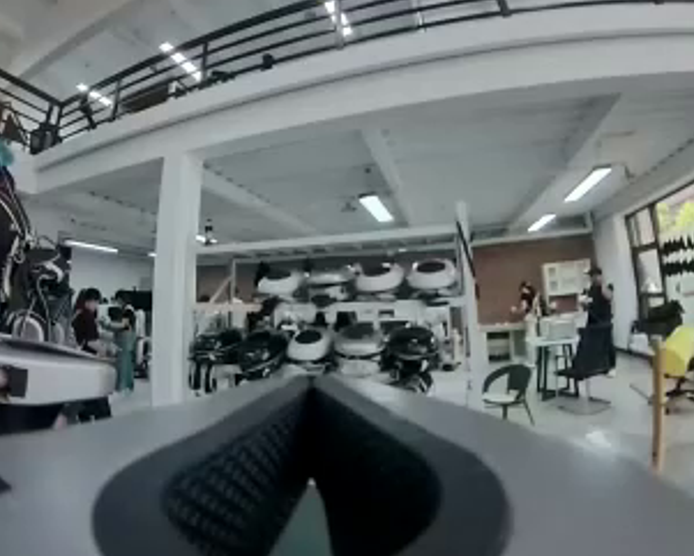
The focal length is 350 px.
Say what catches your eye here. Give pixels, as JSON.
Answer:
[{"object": "mug tree", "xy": [658, 411]}]

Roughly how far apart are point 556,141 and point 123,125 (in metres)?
4.24

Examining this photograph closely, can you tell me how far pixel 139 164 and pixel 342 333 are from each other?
7.369 feet

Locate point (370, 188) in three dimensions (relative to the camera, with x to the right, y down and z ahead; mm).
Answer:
(299, -1116, 4231)

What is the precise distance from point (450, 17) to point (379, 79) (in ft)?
3.06

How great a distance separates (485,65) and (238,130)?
1771mm

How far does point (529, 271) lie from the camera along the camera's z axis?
17.693ft

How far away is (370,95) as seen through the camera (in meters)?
2.03

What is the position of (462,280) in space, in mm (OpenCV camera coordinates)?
(702, 26, 2093)

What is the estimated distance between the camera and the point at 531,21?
1.66 metres

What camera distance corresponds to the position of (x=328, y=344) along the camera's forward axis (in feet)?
7.45

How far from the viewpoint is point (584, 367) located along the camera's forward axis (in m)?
3.54

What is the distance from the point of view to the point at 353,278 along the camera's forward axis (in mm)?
2323

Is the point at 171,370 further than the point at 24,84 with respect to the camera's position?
No

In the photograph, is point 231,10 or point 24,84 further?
point 231,10

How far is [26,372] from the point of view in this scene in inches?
6.37

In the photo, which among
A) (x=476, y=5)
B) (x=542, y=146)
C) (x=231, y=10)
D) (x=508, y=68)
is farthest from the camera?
(x=231, y=10)

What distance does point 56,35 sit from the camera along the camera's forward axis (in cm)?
342.9
